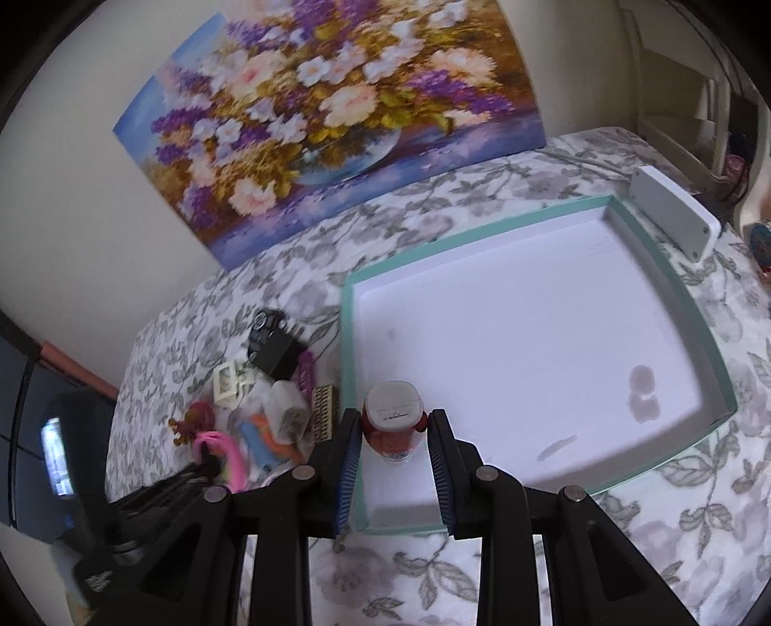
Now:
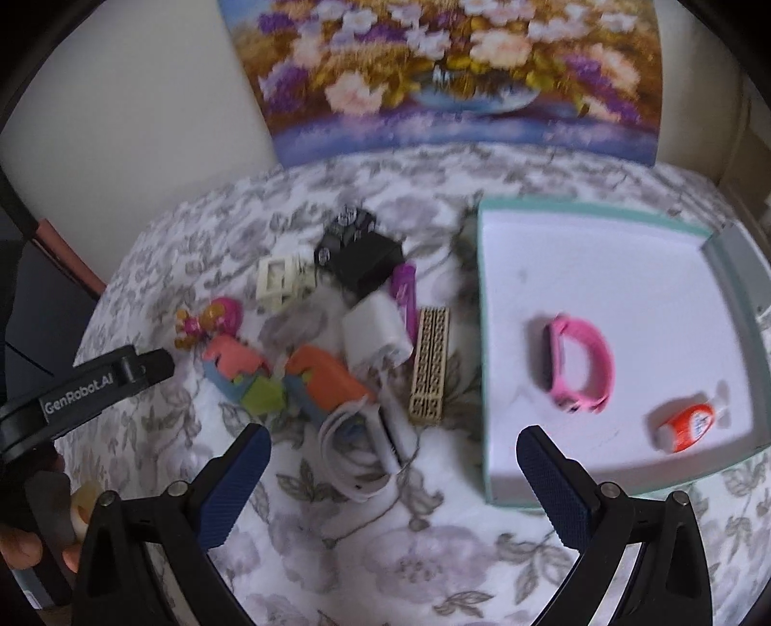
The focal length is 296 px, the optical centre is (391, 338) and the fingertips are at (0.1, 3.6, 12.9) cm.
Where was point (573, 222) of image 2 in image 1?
[441, 260]
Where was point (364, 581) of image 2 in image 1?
[315, 591]
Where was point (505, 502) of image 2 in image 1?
[391, 528]
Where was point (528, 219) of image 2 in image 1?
[395, 276]
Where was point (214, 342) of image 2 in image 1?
[199, 437]
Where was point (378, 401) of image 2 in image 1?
[301, 462]
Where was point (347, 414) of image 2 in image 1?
[279, 472]
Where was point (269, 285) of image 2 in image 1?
[222, 389]
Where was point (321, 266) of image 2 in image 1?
[254, 365]
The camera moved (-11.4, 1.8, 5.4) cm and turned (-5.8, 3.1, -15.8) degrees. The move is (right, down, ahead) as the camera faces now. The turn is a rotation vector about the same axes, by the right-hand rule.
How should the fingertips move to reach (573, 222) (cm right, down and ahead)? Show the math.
Match in image 1: (441, 260)
Lens distortion: too large to triangulate
Estimated depth ≈ 22.1 cm
Right of the camera ≈ 16.8 cm
Down from the camera ≈ -10.8 cm
From the fingertips = (right, down, depth) - fingertips = (16.8, -10.8, 22.1) - (0.1, 3.6, 12.9) = (16.7, -14.4, 9.2) cm
Would closing now pinch that exact spot? no
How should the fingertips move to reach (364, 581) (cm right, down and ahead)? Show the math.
Match in image 1: (315, 591)
Lens distortion: too large to triangulate
Estimated depth ≈ 14.2 cm
Right of the camera ≈ -1.8 cm
Down from the camera ≈ 15.6 cm
From the fingertips = (right, down, depth) - fingertips = (-1.8, 15.6, 14.2) - (0.1, 3.6, 12.9) = (-1.9, 12.0, 1.3) cm
Would closing now pinch that exact spot? no
